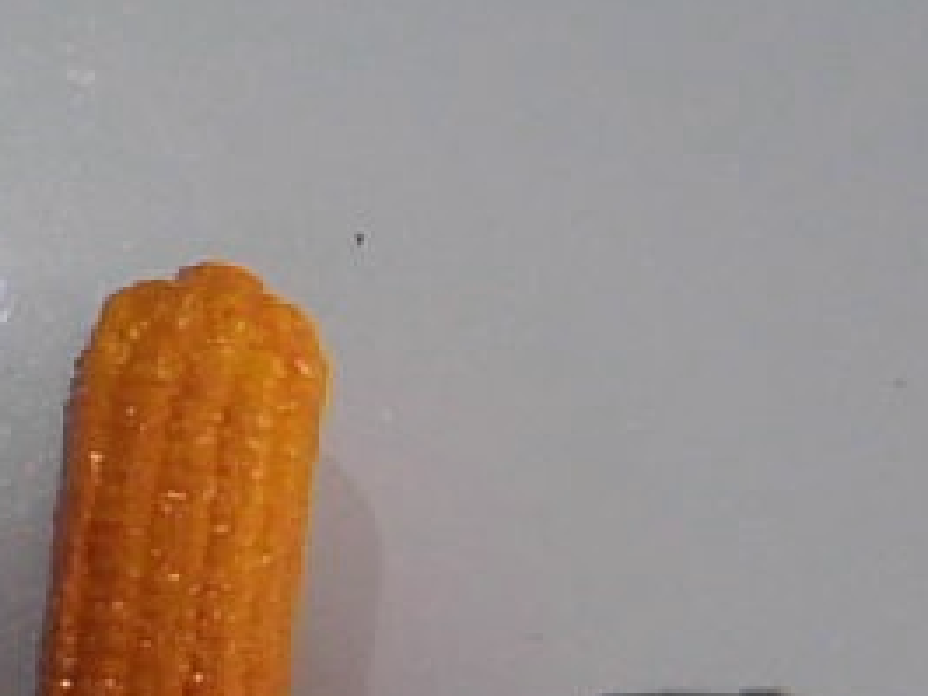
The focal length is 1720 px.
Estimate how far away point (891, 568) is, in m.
0.320
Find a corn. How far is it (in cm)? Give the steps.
Position in the image: (201, 389)
Edges: (42, 658), (286, 686)
Apparent size = √((286 − 42)² + (686 − 658)²) = 246 px
Actual size ≈ 4.1 cm
Depth = focal length × actual size / apparent size = 1720 × 4.1 / 246 = 28.7 cm
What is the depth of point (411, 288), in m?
0.352
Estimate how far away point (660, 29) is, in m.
0.380
